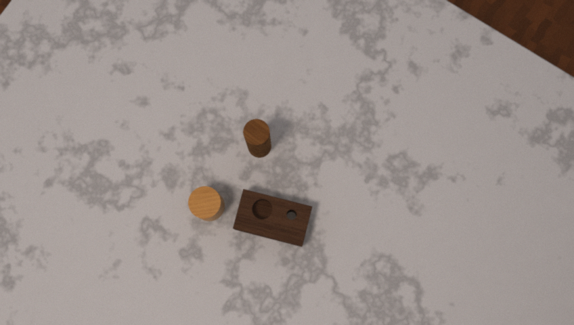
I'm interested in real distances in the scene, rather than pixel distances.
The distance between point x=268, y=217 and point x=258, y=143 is 8.4 cm.
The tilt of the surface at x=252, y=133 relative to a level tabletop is 0 degrees.
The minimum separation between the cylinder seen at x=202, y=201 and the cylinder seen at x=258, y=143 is 5.6 cm.
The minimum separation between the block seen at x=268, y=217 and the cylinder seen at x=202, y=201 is 1.7 cm.
